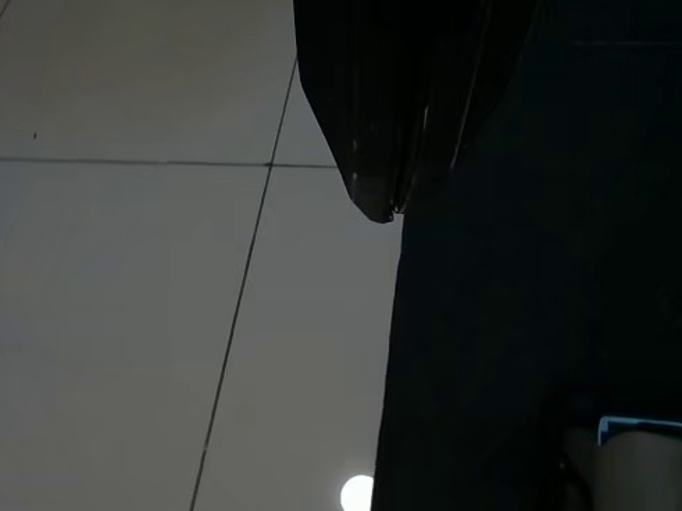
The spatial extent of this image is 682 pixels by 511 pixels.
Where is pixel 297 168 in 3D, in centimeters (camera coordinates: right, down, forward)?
(-5.7, -11.5, 73.6)

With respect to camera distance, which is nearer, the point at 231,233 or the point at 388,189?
the point at 388,189

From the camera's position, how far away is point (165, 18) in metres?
0.887

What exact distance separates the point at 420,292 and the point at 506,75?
1.834ft

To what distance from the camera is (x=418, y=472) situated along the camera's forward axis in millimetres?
538

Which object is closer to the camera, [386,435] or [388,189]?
[388,189]

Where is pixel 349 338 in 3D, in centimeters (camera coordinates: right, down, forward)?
(1.0, 9.3, 61.6)

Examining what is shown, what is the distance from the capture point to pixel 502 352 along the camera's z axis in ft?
1.890

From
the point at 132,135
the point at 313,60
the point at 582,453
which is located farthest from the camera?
the point at 132,135

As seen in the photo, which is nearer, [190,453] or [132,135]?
[190,453]

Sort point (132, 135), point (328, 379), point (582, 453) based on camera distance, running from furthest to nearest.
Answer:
1. point (132, 135)
2. point (328, 379)
3. point (582, 453)

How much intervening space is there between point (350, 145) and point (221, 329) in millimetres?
593

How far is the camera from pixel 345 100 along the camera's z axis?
76mm

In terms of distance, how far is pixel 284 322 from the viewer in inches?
25.16

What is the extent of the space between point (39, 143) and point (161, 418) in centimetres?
48.0

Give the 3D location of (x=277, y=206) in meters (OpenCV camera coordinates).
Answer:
(-0.082, -0.063, 0.716)

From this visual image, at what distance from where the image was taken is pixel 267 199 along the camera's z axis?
72.3cm

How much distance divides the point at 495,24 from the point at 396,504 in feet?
1.763

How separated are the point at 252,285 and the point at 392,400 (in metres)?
0.220

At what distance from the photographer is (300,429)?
1.900ft

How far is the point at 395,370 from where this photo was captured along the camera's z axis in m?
0.589

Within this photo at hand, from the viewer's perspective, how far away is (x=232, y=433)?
0.589 metres

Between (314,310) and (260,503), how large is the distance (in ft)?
0.703
